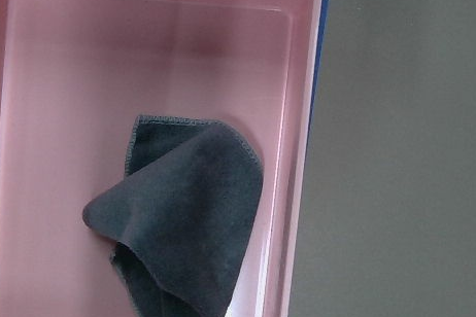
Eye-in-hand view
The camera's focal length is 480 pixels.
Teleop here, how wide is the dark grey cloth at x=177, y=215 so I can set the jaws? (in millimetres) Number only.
123

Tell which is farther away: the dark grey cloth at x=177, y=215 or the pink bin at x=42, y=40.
pink bin

